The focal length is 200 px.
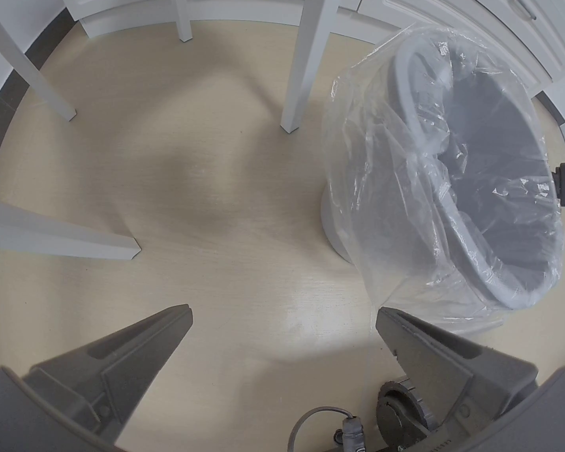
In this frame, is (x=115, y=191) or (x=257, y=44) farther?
(x=257, y=44)

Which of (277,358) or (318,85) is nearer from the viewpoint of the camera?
(277,358)

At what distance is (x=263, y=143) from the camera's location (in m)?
0.328

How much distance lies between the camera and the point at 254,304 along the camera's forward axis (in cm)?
28.7

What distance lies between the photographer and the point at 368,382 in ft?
0.940

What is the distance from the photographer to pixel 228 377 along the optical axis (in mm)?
265

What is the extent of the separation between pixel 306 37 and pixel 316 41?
0.012 metres

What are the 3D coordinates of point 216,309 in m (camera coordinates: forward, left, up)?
(0.279, 0.094, -0.122)

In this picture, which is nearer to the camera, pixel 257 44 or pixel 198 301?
pixel 198 301

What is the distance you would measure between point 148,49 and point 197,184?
418 millimetres

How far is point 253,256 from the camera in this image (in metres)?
0.298

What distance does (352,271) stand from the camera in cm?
31.3

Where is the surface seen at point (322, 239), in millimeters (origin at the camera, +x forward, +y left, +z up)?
(315, -62, -22)

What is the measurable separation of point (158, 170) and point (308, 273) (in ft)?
0.961

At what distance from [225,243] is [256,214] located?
0.064m

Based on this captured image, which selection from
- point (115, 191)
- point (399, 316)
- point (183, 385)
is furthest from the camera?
point (115, 191)

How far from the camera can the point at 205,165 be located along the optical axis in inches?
12.21

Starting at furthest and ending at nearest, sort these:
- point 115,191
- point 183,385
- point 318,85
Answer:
point 318,85 > point 115,191 > point 183,385

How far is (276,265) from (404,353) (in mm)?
240

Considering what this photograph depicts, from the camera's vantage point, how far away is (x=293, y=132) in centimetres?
34.0

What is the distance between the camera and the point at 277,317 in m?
0.288

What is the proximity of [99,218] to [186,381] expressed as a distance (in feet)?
0.984

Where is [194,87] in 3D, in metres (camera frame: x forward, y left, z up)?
(0.331, 0.175, 0.271)
